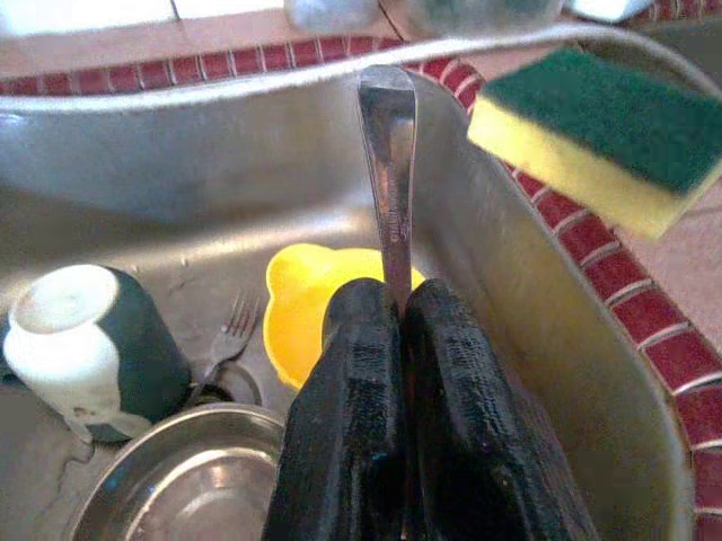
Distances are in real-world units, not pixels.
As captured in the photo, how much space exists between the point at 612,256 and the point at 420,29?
7.58 inches

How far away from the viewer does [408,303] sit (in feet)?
0.318

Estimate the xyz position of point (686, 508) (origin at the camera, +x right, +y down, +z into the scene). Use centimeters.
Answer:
(9.3, 6.8, 13.0)

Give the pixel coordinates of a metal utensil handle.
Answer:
(386, 169)

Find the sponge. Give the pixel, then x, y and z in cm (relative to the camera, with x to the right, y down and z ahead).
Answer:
(598,135), at (9.6, -5.6, 18.5)

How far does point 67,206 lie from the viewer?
1.054 ft

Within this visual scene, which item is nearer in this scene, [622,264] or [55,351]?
[622,264]

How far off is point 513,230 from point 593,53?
0.165m

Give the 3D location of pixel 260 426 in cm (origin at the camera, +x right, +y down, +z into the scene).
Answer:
(-6.2, 9.3, 27.2)

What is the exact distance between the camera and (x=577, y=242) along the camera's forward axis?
0.190 metres

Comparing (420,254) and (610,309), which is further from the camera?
(420,254)

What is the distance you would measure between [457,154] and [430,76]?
57 millimetres

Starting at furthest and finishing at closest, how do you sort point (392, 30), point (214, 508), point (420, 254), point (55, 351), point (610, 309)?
point (420, 254)
point (392, 30)
point (214, 508)
point (55, 351)
point (610, 309)

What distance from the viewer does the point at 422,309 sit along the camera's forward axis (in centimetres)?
8.7

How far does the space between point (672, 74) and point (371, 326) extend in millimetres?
374

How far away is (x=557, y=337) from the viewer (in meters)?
0.204

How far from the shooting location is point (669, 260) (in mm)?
174

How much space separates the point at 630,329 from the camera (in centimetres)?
16.4

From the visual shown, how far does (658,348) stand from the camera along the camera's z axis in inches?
6.15
